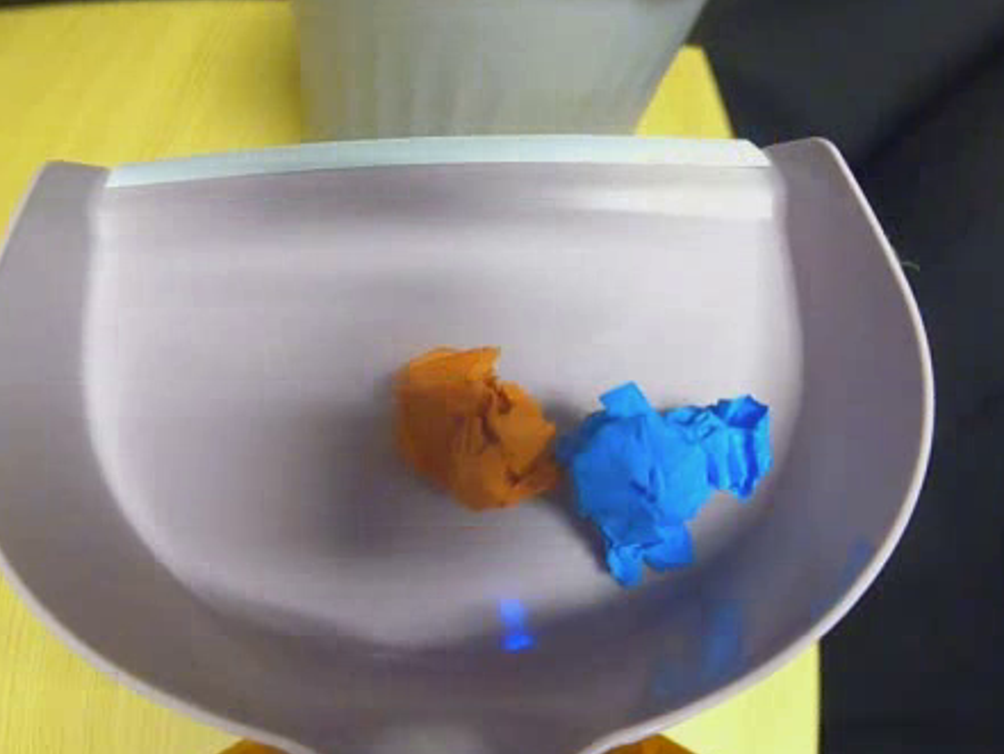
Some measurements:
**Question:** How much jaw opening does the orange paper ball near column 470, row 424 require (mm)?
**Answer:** Approximately 34 mm.

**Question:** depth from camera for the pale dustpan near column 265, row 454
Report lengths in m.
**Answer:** 0.16 m or so.

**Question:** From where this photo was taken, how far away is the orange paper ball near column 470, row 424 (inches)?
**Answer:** Roughly 6 in from the viewpoint.

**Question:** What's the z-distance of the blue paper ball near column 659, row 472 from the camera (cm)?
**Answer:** Approximately 15 cm.

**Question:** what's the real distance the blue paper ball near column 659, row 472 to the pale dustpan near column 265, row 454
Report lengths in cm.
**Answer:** It comes to 9 cm.

